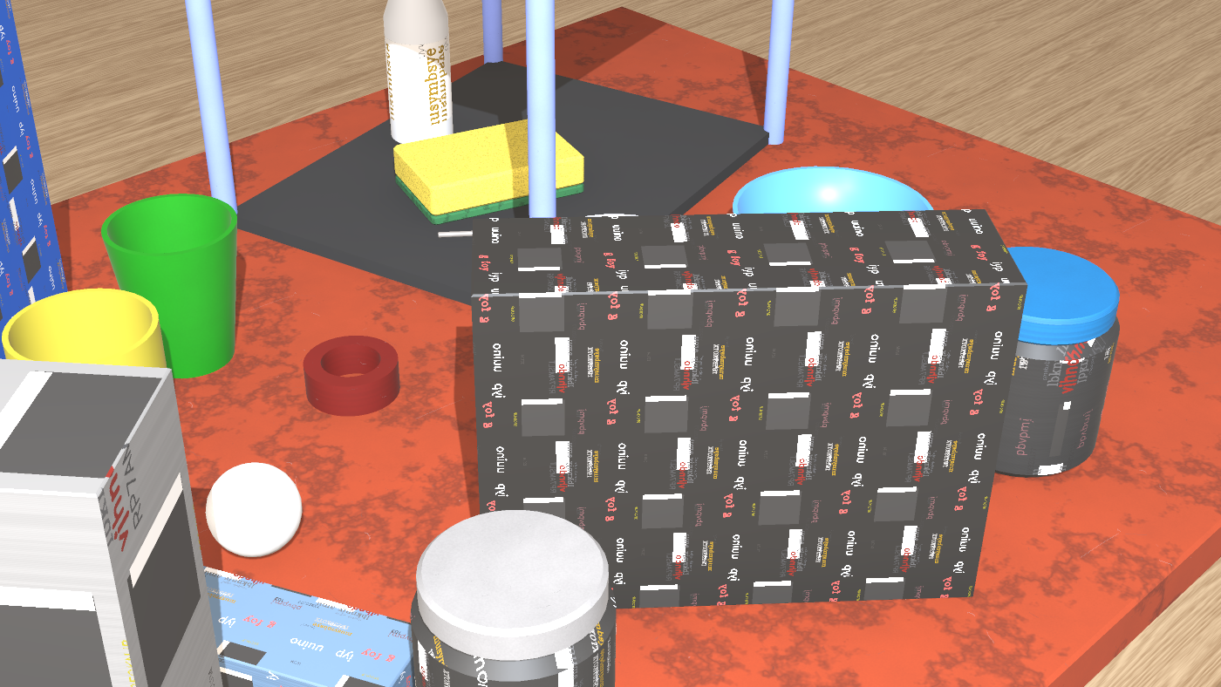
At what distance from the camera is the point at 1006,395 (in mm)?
669

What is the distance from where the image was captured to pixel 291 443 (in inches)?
32.46

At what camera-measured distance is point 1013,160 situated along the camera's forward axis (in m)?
1.12

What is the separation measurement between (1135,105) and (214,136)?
2656 mm

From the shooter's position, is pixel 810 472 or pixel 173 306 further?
pixel 173 306

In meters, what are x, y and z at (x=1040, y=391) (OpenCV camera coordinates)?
(0.208, 0.023, 0.772)

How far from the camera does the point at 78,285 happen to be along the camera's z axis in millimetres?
957

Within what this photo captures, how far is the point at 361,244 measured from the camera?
38.81 inches

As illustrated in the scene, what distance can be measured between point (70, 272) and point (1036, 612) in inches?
23.64

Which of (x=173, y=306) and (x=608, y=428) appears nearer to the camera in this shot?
(x=608, y=428)

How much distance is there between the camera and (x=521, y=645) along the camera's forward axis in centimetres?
55.1

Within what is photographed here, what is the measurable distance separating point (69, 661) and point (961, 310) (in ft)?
1.19

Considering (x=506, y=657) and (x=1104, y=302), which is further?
(x=1104, y=302)

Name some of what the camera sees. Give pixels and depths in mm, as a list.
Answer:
- sponge (478,172): 1011 mm

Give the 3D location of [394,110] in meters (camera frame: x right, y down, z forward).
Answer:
(-0.149, -0.161, 1.099)

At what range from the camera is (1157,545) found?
76.3 cm

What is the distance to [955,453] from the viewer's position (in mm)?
684

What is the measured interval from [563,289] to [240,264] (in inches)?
16.07
